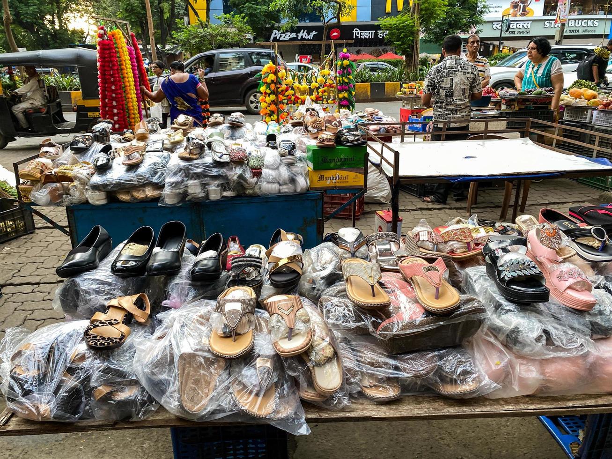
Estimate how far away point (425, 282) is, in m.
1.702
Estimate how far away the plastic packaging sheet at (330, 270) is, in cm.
204.1
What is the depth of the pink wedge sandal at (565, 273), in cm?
177.0
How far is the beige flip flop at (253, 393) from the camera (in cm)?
151.1
